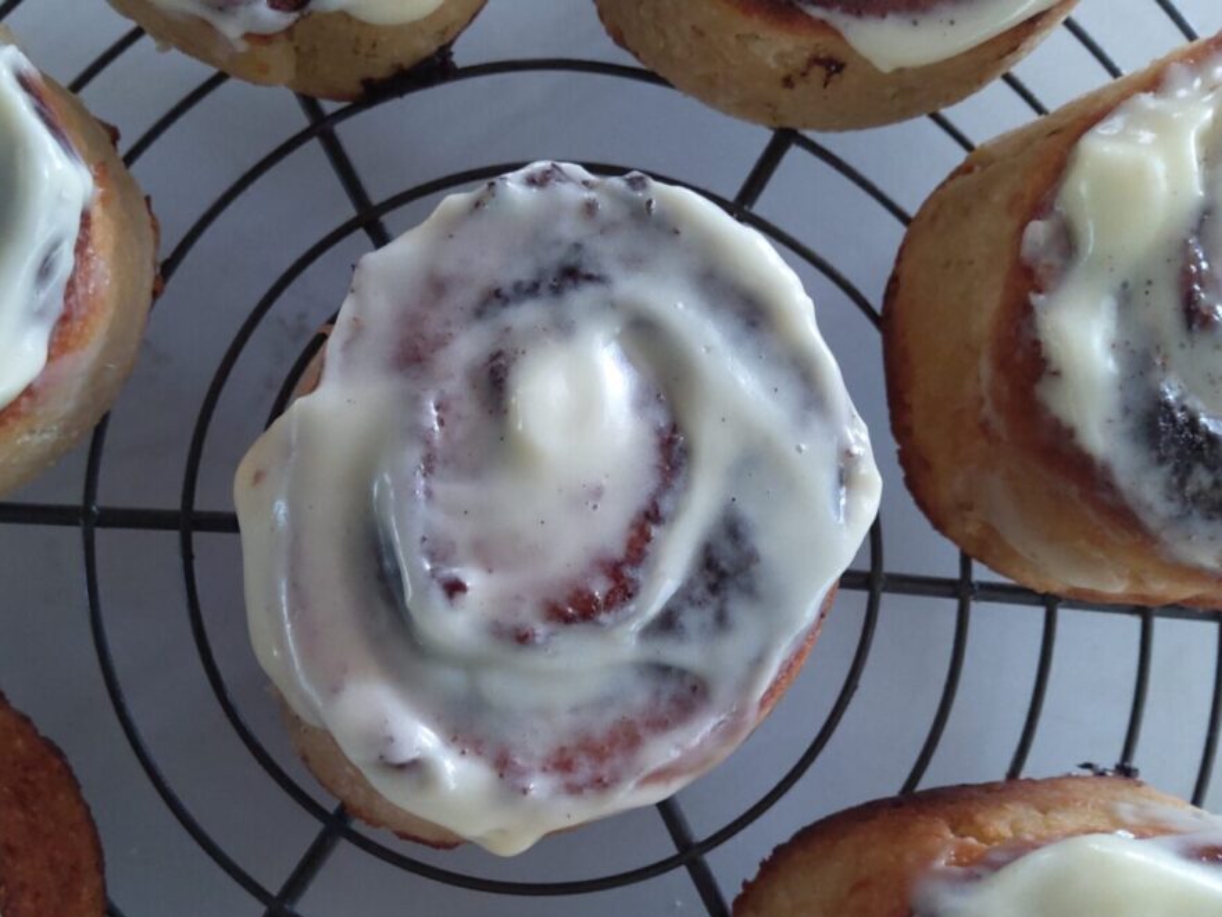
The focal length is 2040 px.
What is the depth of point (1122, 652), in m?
0.284
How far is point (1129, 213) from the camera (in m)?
0.229
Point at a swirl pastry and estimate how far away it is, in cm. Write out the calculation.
Location: (549, 511)
Endpoints: (372, 819), (720, 216)
Apparent size = √((720 - 372)² + (819 - 216)²) = 696 px
Real size ≈ 7.6 cm
Depth = focal length × real size / apparent size = 2040 × 7.6 / 696 = 22.3 cm
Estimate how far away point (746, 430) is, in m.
0.224
